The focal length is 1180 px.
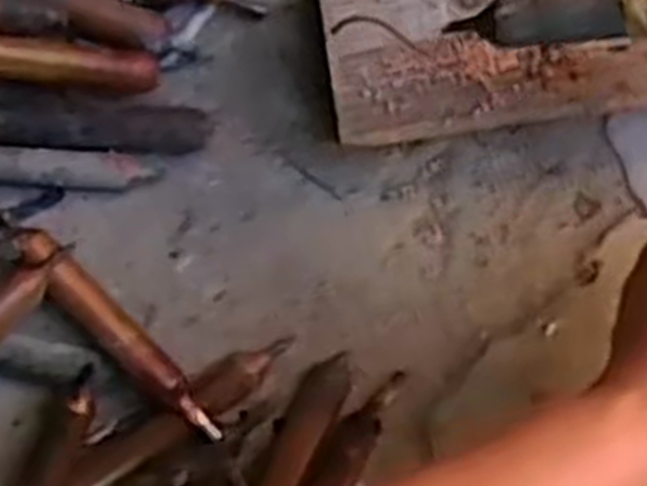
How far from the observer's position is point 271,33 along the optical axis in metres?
0.508

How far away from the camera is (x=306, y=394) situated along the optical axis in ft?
1.701

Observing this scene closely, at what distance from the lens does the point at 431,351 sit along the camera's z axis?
517 millimetres

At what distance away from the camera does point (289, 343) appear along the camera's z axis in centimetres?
51.2

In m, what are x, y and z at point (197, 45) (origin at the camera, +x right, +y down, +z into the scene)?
(-0.054, -0.085, 0.503)

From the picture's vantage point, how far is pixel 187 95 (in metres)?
0.514

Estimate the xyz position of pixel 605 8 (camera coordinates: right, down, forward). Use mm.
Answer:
(95, -79, 404)

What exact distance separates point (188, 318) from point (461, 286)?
0.122 metres

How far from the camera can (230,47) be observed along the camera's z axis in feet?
1.663

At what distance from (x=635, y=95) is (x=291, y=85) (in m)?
0.142

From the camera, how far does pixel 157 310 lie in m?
0.524

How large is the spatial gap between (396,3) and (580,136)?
10.9cm

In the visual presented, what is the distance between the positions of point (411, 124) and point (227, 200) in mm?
95

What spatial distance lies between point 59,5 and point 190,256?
122mm

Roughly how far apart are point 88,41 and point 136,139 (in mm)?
49

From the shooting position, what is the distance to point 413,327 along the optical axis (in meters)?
0.517

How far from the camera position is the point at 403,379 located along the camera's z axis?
0.513m

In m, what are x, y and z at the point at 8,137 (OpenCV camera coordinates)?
(-0.133, -0.044, 0.490)
